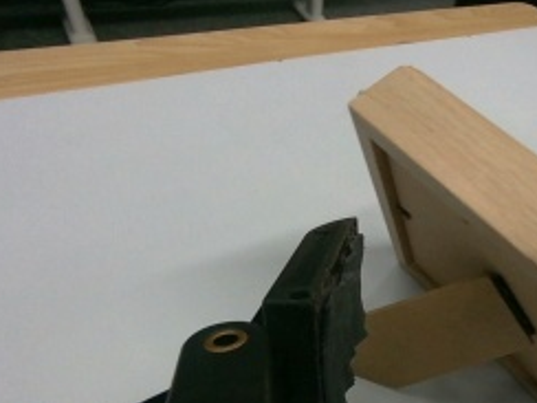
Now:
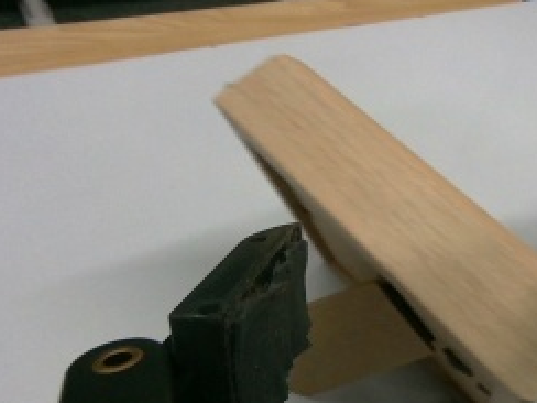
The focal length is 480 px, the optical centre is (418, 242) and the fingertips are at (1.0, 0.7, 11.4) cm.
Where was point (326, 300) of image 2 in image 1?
[435, 293]
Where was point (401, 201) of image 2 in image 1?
[536, 198]
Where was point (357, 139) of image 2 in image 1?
[488, 143]
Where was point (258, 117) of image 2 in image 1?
[392, 121]
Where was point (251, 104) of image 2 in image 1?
[384, 109]
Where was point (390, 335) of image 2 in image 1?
[495, 329]
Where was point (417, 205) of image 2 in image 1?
out of view
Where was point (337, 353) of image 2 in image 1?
[434, 344]
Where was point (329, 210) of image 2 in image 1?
[468, 204]
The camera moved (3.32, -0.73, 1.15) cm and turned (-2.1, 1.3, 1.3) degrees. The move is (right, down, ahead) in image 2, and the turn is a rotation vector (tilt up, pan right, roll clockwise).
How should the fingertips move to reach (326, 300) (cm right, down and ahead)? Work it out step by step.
Same point in image 1: (435, 293)
Lens distortion: small
Without the rotation = (435, 293) rotated by (2.1, -1.3, -1.3) degrees = (425, 275)
Disparity in x = 425 - 326 = 99 px
Pixels from centre = 425 - 418 = 7 px
Depth = (focal length * move right - pixels from centre * move ahead) / disparity = (480 * 3.32 - 7 * 1.15) / 99 = (1593.6 - 8.05) / 99 = 1585.55 / 99 = 16.0 cm
Right of the camera = (x - centre x) * depth / focal length = (326 - 418) * 16.0 / 480 = -3.1 cm
Down from the camera = (y - centre y) * depth / focal length = (300 - 242) * 16.0 / 480 = 1.9 cm
From the fingertips = (right, down, depth) - fingertips = (-3.1, 1.9, 16.0) - (1.0, 0.7, 11.4) = (-4.1, 1.2, 4.6) cm
Is that point where the fingertips would close? no
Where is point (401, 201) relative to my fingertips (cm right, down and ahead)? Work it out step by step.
Same point in image 1: (536, 198)
Lens distortion: small
Without the rotation = (536, 198) rotated by (2.1, -1.3, -1.3) degrees = (524, 178)
Disparity in x = 524 - 401 = 123 px
Pixels from centre = 524 - 418 = 106 px
Depth = (focal length * move right - pixels from centre * move ahead) / disparity = (480 * 3.32 - 106 * 1.15) / 123 = (1593.6 - 121.9) / 123 = 1471.7 / 123 = 12.0 cm
Right of the camera = (x - centre x) * depth / focal length = (401 - 418) * 12.0 / 480 = -0.4 cm
Down from the camera = (y - centre y) * depth / focal length = (201 - 242) * 12.0 / 480 = -1.0 cm
From the fingertips = (right, down, depth) - fingertips = (-0.4, -1.0, 12.0) - (1.0, 0.7, 11.4) = (-1.4, -1.7, 0.6) cm
Is that point where the fingertips would close? maybe
